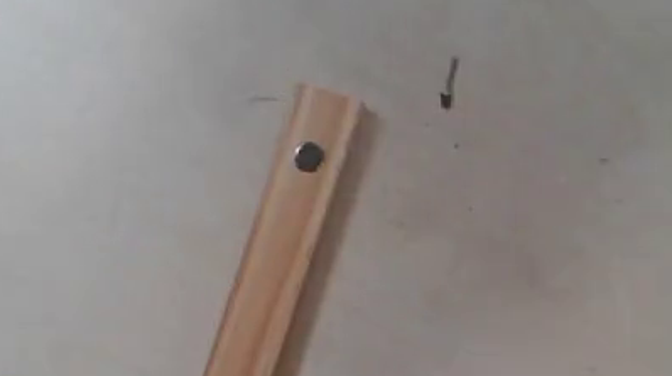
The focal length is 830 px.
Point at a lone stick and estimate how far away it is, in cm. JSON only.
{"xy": [276, 263], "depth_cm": 21.6}
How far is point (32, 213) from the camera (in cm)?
23.4
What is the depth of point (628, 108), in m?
0.204
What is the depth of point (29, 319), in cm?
23.5
